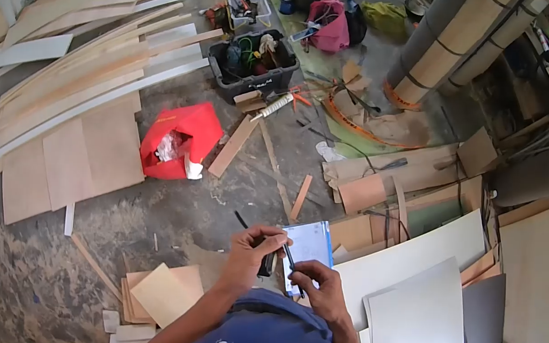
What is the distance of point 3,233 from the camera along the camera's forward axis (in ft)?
3.870

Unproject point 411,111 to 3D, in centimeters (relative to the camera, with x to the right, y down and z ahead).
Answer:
(91.6, -38.6, 165.6)

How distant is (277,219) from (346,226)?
14.28 inches

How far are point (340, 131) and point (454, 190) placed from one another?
83.1cm

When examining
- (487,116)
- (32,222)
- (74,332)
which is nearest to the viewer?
(74,332)

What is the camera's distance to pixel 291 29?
5.757ft

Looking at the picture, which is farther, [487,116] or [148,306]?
[487,116]

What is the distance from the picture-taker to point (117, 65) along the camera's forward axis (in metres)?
1.460

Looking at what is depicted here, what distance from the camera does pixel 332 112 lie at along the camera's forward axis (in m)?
1.545

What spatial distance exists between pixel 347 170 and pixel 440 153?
66.9cm

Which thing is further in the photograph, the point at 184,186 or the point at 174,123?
the point at 184,186

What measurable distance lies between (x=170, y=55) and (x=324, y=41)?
3.125 ft

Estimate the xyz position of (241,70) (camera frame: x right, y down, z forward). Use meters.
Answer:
(-0.175, -0.569, 1.500)

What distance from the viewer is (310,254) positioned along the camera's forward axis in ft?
4.175

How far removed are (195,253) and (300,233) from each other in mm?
542

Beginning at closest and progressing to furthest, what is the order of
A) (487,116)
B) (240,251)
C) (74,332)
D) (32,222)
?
(240,251)
(74,332)
(32,222)
(487,116)

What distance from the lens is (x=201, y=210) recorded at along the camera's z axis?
55.43 inches

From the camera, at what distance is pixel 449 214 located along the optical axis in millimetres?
1428

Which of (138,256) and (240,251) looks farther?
(138,256)

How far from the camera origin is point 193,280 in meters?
1.289

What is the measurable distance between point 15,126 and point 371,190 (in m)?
2.381

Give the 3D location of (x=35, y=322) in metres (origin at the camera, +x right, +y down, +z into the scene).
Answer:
(-1.474, 0.983, 1.074)

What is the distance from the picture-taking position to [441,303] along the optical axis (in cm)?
122.1
